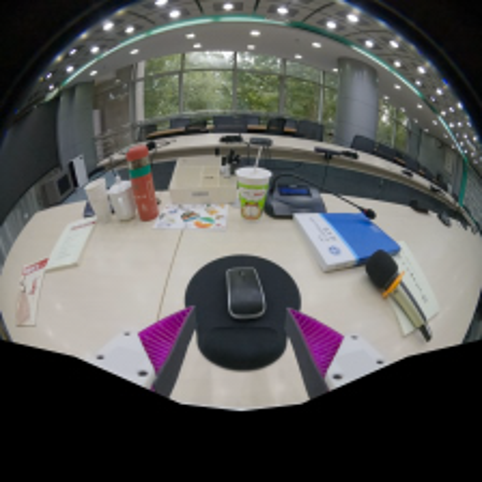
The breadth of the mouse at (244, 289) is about 5.4 centimeters.
